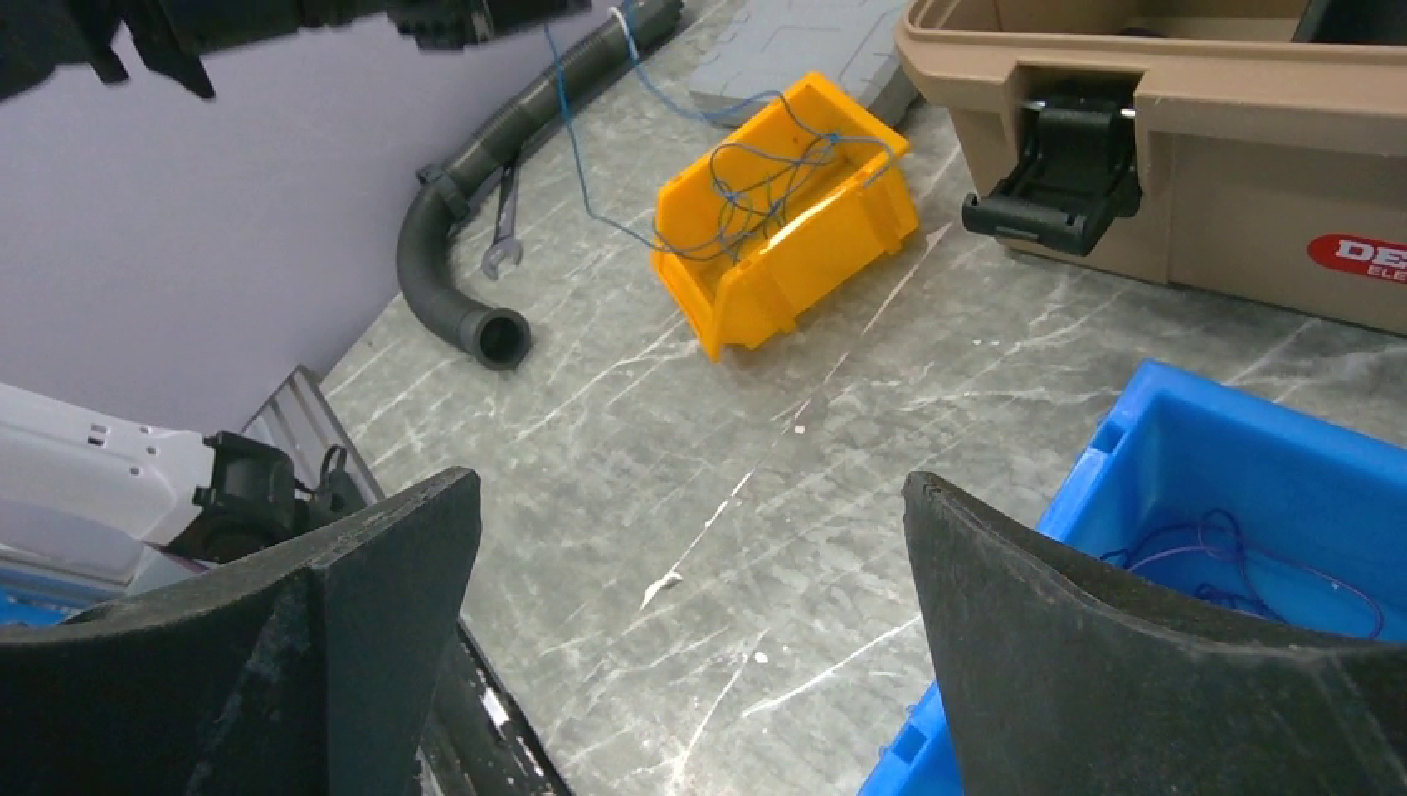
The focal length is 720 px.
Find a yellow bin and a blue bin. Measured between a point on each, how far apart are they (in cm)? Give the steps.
Yellow bin: pixel (745, 277), depth ≈ 44.9 cm
Blue bin: pixel (1198, 448), depth ≈ 28.2 cm
Gap in the image plane ≈ 19.6 cm
Depth gap = 44.9 − 28.2 = 16.7 cm
Straight-line distance = √(gap in the image plane² + depth gap²) = √(19.6² + 16.7²) = 25.7 cm
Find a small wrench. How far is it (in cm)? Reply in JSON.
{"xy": [505, 249], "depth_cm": 72.0}
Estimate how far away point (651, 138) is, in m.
0.698
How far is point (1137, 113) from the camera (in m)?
0.272
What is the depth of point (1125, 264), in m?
0.398
